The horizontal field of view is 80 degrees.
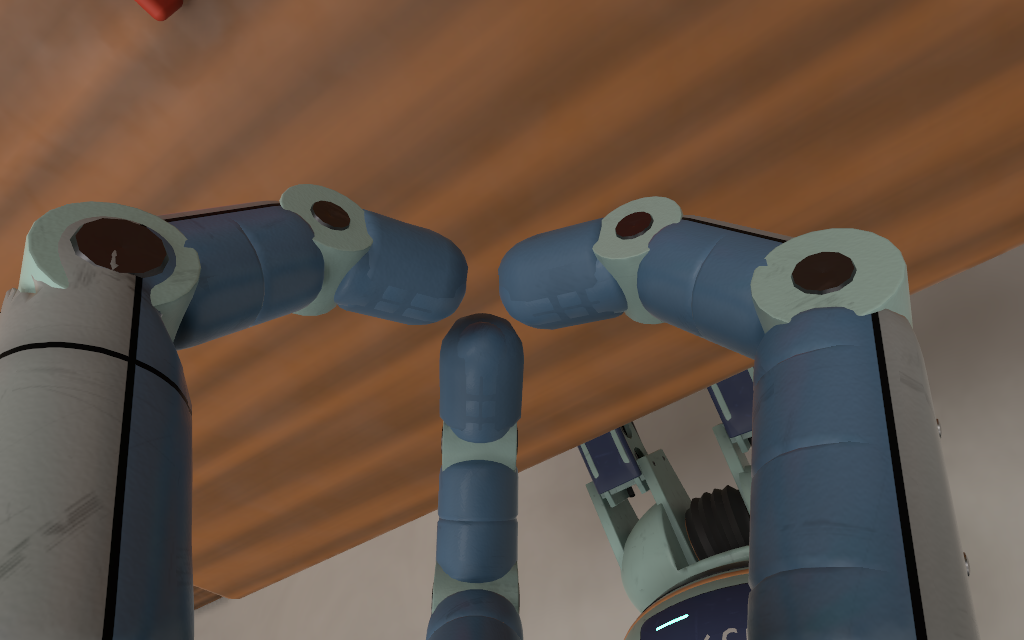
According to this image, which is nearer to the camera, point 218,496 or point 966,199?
point 966,199

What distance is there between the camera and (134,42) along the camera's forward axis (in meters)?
0.25

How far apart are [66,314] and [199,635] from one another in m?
2.60

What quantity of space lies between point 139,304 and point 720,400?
0.73 m

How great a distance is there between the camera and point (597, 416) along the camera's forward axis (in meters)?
0.43

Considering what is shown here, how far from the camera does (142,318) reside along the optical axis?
0.220 feet

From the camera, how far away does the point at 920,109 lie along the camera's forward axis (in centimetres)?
28.8

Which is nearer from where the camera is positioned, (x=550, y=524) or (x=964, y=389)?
(x=964, y=389)

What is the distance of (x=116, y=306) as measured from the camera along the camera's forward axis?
0.216ft

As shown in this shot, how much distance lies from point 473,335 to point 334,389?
299 millimetres

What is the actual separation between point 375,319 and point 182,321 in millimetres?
284

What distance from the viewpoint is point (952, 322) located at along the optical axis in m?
1.24

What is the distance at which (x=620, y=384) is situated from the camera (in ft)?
1.35

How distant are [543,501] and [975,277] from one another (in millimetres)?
1094

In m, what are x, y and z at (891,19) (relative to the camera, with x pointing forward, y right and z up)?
(0.260, 0.162, 0.128)

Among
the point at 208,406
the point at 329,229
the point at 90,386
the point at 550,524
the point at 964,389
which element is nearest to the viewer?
the point at 90,386

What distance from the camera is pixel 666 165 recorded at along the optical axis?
0.30 meters

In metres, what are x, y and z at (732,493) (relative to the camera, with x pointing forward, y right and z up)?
(0.741, 0.268, -0.211)

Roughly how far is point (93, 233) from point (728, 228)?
8.4 cm

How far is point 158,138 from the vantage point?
27.9 centimetres

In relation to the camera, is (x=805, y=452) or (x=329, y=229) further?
(x=329, y=229)

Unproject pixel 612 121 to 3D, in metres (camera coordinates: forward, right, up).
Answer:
(0.285, 0.047, 0.093)

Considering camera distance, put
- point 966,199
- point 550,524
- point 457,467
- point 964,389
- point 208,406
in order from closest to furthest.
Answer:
1. point 457,467
2. point 966,199
3. point 208,406
4. point 964,389
5. point 550,524
